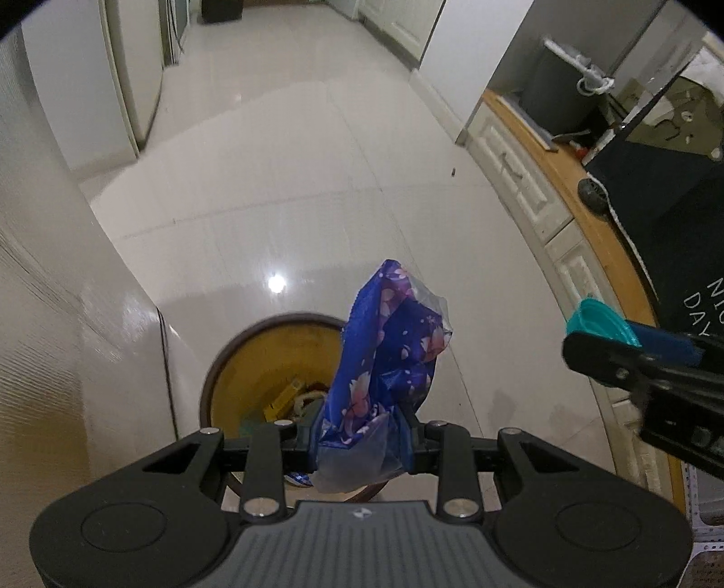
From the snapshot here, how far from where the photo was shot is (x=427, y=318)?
0.159 meters

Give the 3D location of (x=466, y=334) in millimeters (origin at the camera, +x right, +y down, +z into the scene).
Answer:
(245, 7, 762)

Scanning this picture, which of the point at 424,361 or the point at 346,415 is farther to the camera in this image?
the point at 424,361

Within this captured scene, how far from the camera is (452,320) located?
0.766m

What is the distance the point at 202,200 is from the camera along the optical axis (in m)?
0.742

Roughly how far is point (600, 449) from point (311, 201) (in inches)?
40.88

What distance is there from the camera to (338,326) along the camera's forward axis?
422 mm

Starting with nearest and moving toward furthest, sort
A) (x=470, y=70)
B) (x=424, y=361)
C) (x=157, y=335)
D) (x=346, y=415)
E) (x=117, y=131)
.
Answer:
(x=346, y=415), (x=424, y=361), (x=157, y=335), (x=117, y=131), (x=470, y=70)

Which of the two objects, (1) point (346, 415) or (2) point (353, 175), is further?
(2) point (353, 175)

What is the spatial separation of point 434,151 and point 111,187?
1.016 metres

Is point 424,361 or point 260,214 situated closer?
point 424,361

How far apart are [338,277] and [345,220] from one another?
16.7 centimetres

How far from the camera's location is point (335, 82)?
1.062 metres

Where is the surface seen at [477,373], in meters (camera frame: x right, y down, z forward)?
(0.263, 0.096, 0.733)

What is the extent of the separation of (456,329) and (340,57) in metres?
1.355

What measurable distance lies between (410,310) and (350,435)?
0.212ft

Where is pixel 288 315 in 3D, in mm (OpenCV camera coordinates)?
(-90, -19, 413)

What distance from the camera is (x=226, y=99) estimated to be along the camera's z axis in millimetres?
913

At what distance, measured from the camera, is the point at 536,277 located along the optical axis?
0.882 metres

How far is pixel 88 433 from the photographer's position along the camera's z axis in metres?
0.223

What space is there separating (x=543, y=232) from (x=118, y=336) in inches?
39.45

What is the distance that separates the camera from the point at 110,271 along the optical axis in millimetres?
363

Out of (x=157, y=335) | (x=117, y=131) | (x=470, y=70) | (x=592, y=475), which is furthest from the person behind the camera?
(x=470, y=70)
